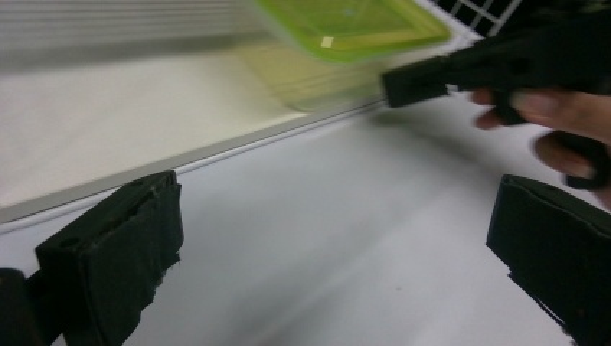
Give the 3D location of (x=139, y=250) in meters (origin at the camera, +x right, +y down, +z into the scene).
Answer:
(-0.036, 0.016, 0.066)

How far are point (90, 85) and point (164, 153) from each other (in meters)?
0.06

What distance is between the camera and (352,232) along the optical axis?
17.0cm

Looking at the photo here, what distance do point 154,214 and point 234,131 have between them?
106 mm

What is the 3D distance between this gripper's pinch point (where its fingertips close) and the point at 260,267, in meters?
0.06

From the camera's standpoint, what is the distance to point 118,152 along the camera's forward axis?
14.2cm

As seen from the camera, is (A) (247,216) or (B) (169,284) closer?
(B) (169,284)

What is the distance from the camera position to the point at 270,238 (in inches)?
6.02

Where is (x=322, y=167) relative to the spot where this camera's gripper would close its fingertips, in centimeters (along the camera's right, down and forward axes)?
(0.1, -1.1, 8.0)

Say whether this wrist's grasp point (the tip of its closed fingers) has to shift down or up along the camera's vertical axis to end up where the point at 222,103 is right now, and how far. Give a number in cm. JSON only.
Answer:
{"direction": "up", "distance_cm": 4.9}

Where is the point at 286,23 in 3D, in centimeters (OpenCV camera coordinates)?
(-1.0, -7.6, 15.8)

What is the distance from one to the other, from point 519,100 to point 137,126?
8.09 inches

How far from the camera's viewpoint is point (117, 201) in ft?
0.22

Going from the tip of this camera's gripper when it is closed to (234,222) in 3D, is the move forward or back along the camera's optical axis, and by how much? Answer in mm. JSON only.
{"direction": "forward", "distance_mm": 39}

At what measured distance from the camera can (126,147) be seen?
0.14 metres

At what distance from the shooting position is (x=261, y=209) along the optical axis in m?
0.16

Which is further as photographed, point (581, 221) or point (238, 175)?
point (238, 175)

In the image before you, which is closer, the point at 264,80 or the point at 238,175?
the point at 238,175

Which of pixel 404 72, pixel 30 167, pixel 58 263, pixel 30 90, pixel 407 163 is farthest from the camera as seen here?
pixel 407 163

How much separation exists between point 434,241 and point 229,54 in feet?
0.59

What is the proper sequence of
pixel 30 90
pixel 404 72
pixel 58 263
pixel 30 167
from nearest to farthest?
pixel 58 263 → pixel 30 167 → pixel 30 90 → pixel 404 72

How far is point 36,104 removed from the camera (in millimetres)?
143

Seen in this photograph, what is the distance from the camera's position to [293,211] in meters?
0.17

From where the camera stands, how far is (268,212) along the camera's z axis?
16.2 cm

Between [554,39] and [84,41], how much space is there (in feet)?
0.82

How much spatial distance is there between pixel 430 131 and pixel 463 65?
0.08 meters

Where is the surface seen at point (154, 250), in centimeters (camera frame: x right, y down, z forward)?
(-3.5, 1.8, 7.2)
